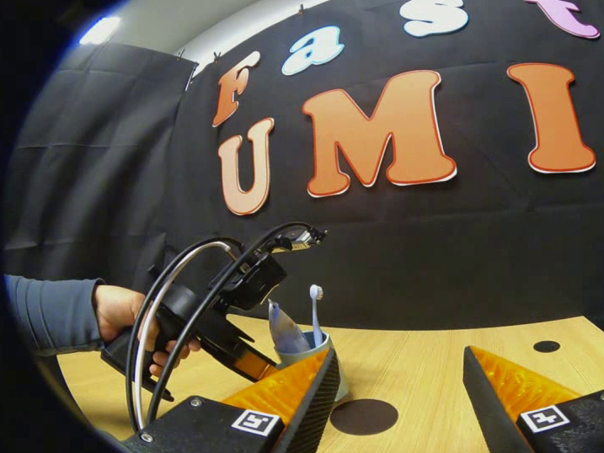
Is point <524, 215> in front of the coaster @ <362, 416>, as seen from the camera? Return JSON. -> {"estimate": false}
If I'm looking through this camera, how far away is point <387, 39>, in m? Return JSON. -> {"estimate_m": 0.541}
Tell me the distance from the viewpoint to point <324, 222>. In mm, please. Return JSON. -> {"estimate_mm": 663}
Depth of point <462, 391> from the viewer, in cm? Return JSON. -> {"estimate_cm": 27.6}
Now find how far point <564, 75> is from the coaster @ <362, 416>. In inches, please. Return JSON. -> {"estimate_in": 33.2}
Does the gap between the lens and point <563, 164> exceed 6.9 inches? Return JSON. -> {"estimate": true}
